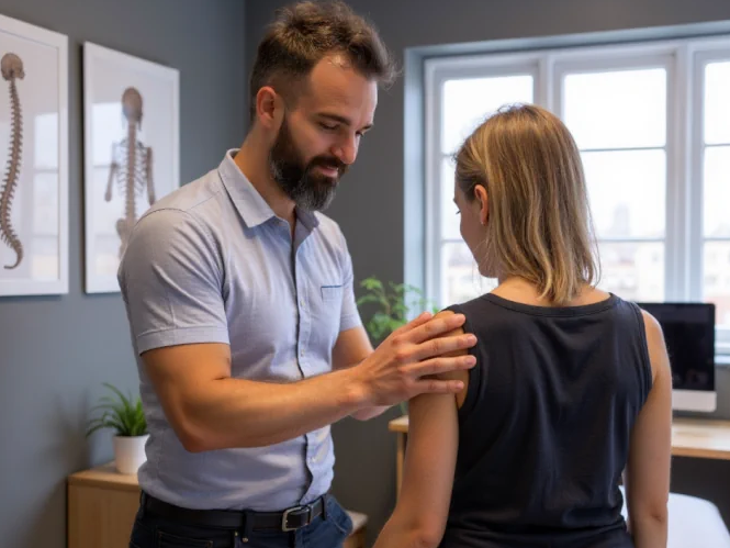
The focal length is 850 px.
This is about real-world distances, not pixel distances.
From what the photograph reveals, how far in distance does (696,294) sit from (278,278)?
254 cm

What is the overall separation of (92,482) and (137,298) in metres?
1.57

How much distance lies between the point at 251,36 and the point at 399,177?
94 centimetres

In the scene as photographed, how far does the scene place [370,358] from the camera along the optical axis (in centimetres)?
127

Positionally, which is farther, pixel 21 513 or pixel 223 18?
pixel 223 18

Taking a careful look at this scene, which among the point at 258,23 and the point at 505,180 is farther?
the point at 258,23

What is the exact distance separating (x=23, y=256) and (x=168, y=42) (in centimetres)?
114

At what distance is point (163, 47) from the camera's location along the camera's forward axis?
326cm

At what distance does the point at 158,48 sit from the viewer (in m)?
3.23

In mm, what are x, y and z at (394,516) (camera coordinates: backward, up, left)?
(-1232, -352, -43)

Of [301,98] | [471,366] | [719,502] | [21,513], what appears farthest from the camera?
[719,502]

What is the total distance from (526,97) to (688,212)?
0.86 meters

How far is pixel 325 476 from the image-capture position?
63.5 inches

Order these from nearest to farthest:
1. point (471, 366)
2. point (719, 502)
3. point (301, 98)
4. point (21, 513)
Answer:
point (471, 366) → point (301, 98) → point (21, 513) → point (719, 502)

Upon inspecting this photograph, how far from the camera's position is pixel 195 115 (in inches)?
137

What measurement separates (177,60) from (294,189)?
2015mm

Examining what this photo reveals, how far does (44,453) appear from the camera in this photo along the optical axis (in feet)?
8.84

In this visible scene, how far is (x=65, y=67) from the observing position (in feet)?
8.90

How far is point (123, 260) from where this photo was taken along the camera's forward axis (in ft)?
4.68

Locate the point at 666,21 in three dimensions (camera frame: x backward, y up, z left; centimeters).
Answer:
(-329, 98, -117)

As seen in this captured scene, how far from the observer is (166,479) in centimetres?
147

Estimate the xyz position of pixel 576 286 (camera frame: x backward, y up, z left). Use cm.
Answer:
(-119, -2, -30)
